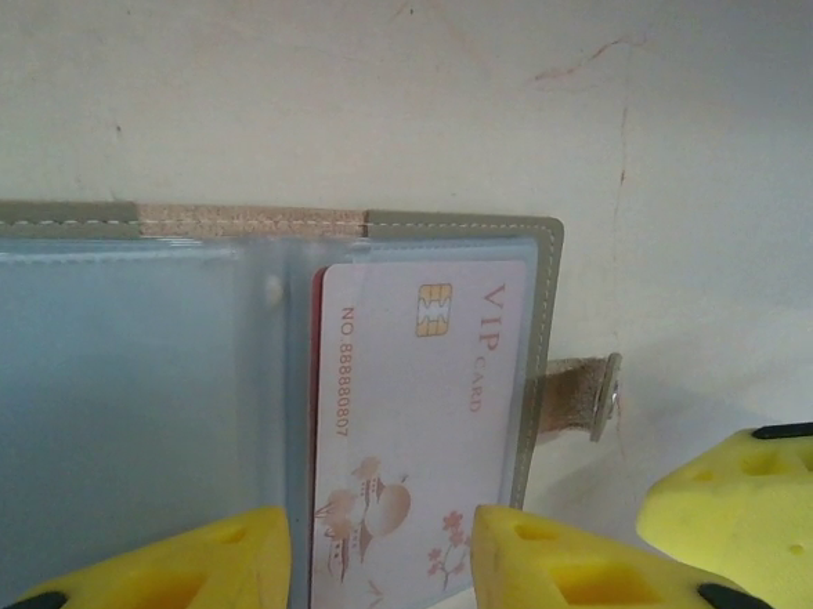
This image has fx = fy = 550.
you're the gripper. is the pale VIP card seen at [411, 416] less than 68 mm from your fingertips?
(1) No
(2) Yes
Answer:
2
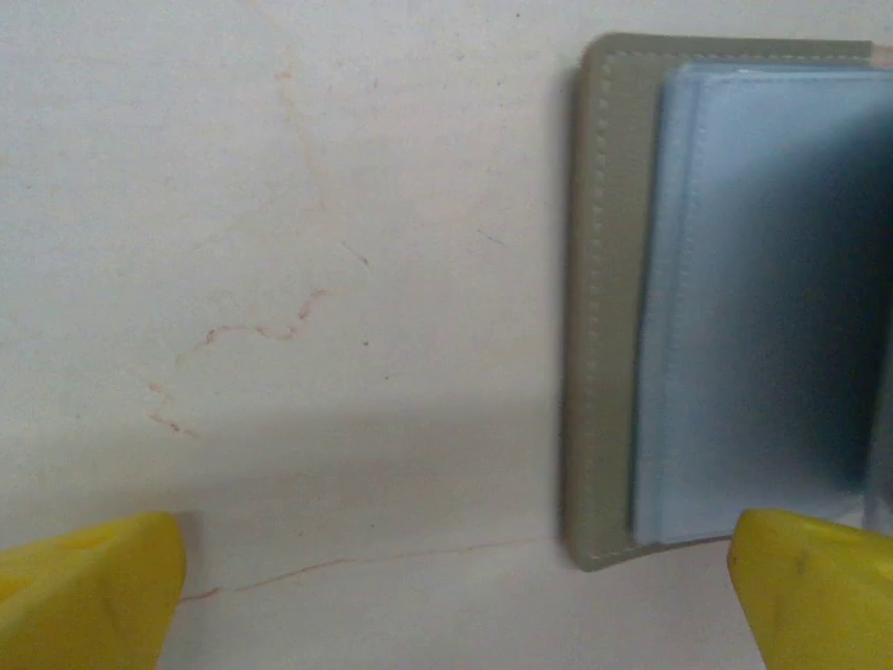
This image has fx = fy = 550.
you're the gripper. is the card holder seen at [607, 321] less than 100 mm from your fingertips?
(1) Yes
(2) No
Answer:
1
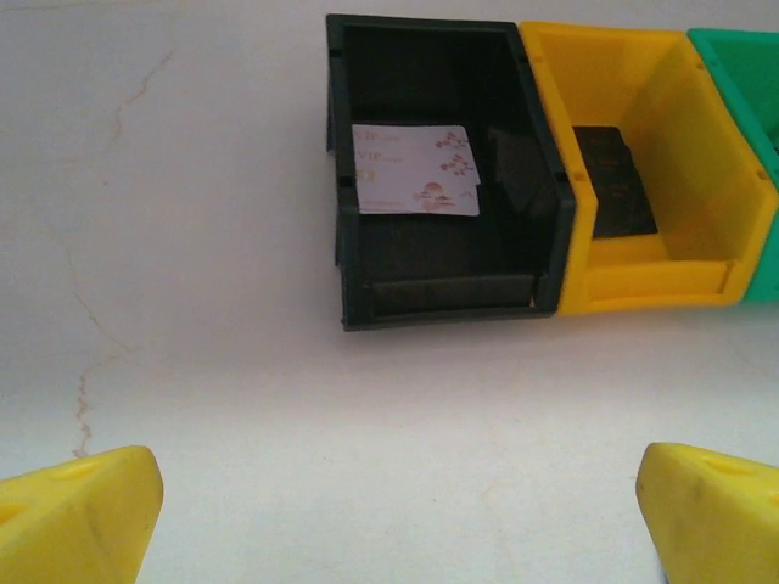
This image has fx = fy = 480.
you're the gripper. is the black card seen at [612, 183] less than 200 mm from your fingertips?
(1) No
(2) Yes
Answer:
1
